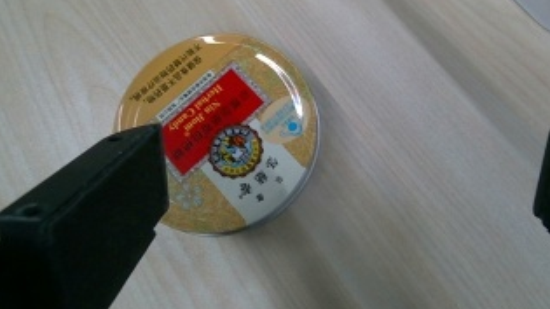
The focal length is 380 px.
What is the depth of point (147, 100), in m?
0.132
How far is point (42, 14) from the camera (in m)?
0.168
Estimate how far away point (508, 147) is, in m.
0.147
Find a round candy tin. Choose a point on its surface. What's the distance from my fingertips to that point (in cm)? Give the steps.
Where the fingertips would meet: at (341, 130), depth ≈ 11.2 cm
Round candy tin: at (220, 89), depth ≈ 13.2 cm
Ahead = object depth − fingertip depth = 13.2 − 11.2 = 2.0 cm
Right of the fingertips ≈ -4.1 cm
Down from the fingertips ≈ -1.3 cm
Straight-line distance = √(ahead² + right² + down²) = √(2.0² + (-4.1)² + (-1.3)²) = 4.7 cm
